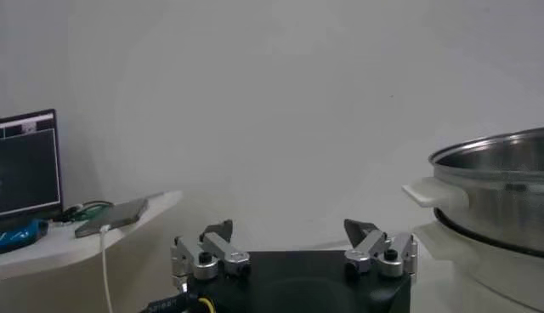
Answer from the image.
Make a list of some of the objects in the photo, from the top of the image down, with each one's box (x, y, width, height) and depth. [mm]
- silver metal pot: [403, 128, 141, 128]; 251 mm
- gray power bank: [75, 198, 73, 39]; 434 mm
- green cable: [73, 203, 38, 18]; 528 mm
- blue object: [0, 219, 48, 34]; 390 mm
- white electric cooker: [411, 221, 133, 92]; 335 mm

